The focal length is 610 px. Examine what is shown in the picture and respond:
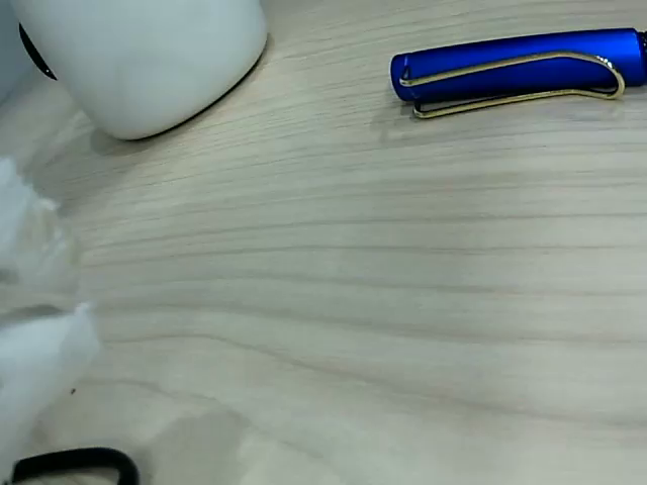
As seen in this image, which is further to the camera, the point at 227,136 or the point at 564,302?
the point at 227,136

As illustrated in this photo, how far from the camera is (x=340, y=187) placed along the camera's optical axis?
0.07 meters

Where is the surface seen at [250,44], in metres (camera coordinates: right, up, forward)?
(-0.018, 0.037, 0.099)

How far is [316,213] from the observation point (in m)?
0.07

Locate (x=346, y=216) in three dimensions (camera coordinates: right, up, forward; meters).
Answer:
(-0.001, 0.004, 0.066)

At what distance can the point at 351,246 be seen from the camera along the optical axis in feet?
0.21

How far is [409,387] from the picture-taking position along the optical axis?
4.9 centimetres

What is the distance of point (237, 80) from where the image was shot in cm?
10.0

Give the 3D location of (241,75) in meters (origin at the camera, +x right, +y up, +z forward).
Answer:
(-0.019, 0.032, 0.100)

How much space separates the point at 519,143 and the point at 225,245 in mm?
36

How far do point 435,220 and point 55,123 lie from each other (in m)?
0.13

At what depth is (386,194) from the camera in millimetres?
65

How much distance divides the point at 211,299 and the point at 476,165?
3.3 cm

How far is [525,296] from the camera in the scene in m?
0.05

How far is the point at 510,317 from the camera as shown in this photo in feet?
0.16

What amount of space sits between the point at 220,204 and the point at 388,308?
33 millimetres

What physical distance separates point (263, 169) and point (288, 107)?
14mm

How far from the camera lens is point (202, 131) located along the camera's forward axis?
9.5 centimetres

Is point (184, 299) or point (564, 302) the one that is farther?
point (184, 299)

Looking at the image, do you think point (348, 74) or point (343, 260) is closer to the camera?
point (343, 260)
